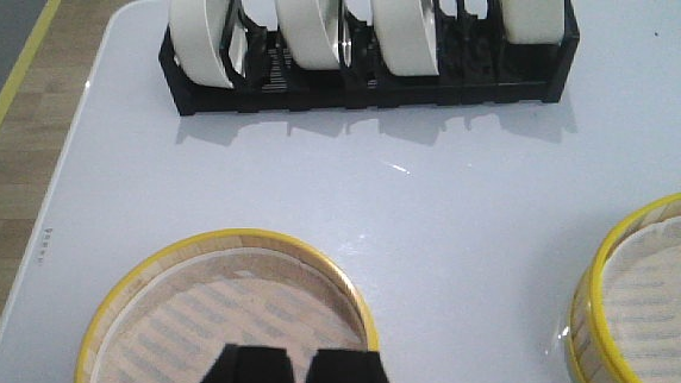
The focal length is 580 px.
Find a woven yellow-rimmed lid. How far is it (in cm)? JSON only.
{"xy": [243, 286], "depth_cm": 49.2}
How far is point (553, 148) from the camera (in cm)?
56.6
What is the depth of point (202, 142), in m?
0.63
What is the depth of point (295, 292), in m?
0.48
